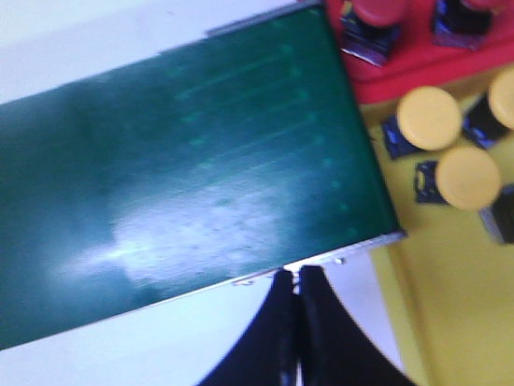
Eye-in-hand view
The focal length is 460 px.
<question>what is distance of the yellow button near (428, 114) to the camera
Reply in plain English.</question>
<answer>Depth: 0.279 meters.</answer>
<question>the yellow button near (428, 114) broader than 0.02 meters</question>
<answer>yes</answer>
